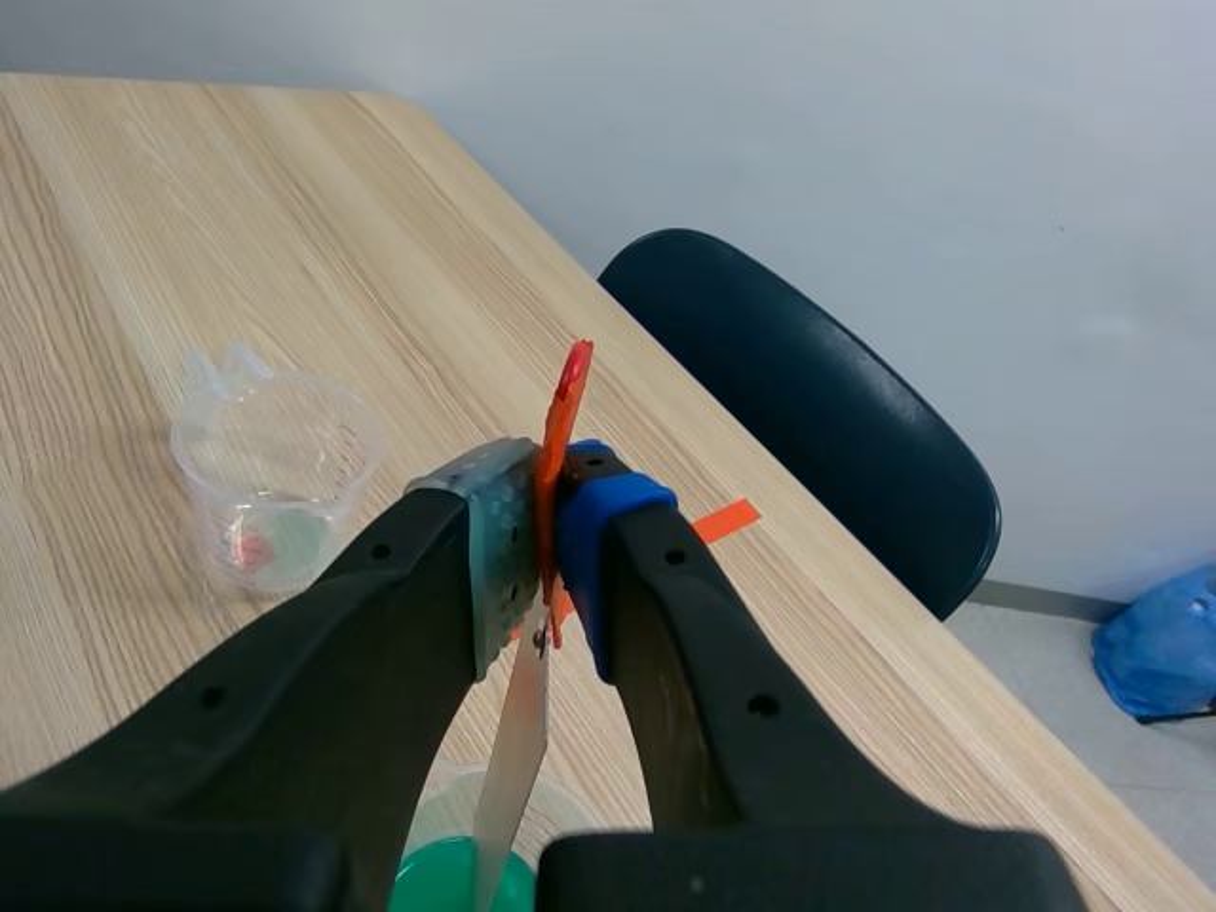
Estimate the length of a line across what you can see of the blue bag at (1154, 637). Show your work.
Real size ≈ 28.0 cm
Edge pixels: (1154, 589), (1154, 715)
Apparent size = 715 − 589 = 126 px
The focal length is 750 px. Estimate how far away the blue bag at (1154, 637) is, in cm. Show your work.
Distance from the camera = focal length × real size / apparent size = 750 × 28.0 / 126 = 166.7 cm
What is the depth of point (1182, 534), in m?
1.574
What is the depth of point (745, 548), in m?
0.535
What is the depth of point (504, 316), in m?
0.630
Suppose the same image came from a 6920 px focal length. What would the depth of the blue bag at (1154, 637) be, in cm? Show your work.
Distance from the camera = focal length × real size / apparent size = 6920 × 28.0 / 126 = 1537.8 cm
